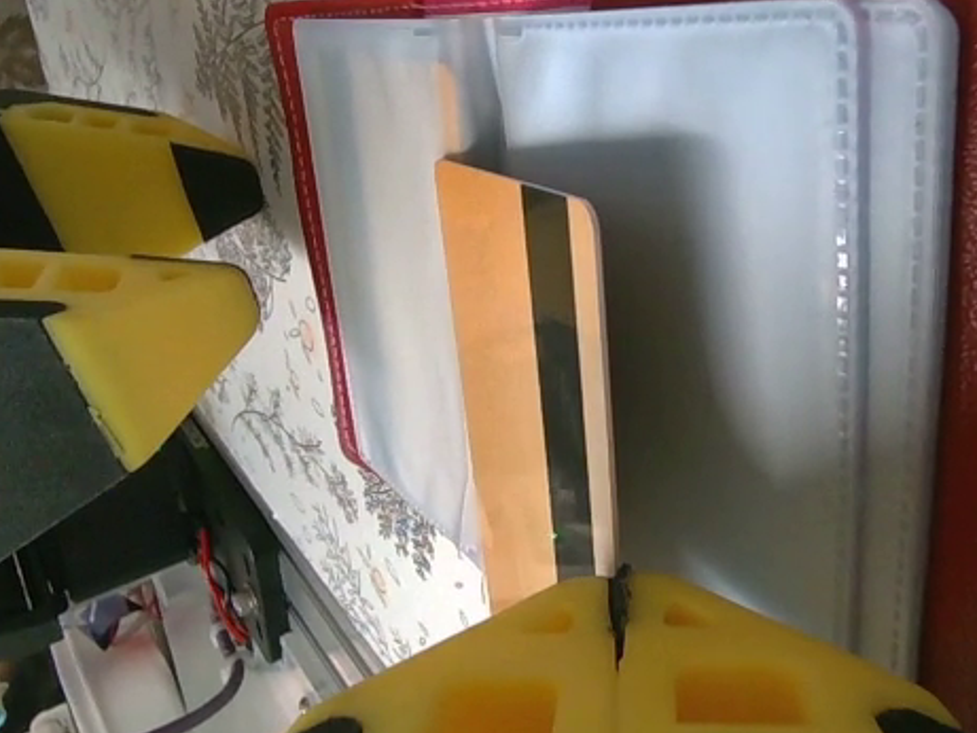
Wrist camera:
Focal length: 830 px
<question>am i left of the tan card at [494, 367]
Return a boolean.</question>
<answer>False</answer>
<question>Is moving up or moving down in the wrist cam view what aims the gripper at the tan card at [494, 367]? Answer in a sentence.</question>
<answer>Go up to aim at the tan card at [494, 367].</answer>
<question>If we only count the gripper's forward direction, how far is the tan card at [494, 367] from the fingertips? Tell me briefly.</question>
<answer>Something like 26mm.</answer>
